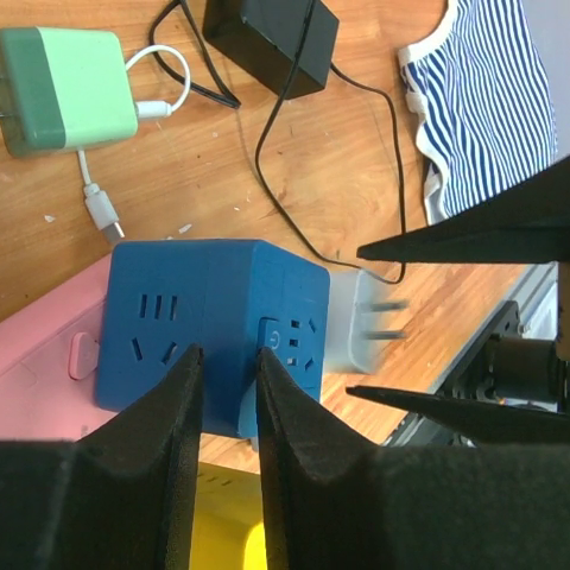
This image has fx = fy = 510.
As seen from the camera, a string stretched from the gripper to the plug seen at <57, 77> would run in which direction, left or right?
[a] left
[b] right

a

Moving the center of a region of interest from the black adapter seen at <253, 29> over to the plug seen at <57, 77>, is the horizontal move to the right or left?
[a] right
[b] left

b

